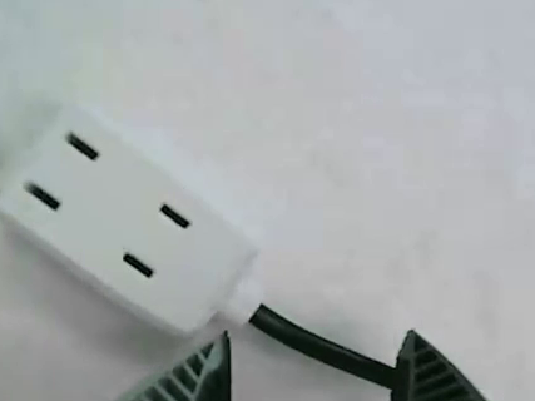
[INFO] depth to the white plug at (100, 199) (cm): 11.5
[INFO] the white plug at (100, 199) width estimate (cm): 2.8
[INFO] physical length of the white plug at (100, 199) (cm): 5.7
